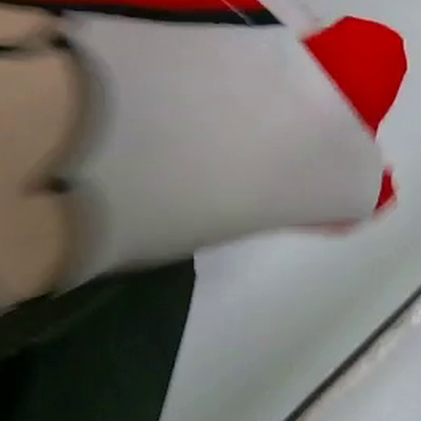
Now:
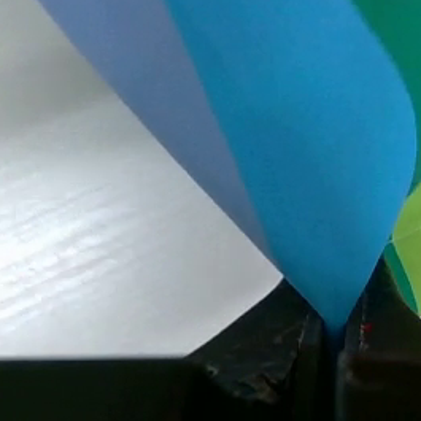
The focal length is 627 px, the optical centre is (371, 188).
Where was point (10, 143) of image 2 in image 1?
out of view
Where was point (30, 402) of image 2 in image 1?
on the gripper
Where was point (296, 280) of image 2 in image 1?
on the gripper
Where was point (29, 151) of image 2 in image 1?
out of view
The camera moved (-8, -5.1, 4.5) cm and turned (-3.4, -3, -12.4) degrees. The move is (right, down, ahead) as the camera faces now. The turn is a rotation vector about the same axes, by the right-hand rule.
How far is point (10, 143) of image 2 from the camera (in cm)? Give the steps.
Same point in image 1: out of view, so can't triangulate
Depth ≈ 17.7 cm
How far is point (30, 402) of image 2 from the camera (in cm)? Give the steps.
Same point in image 1: it moves with the camera, so can't triangulate
Depth ≈ 3.3 cm
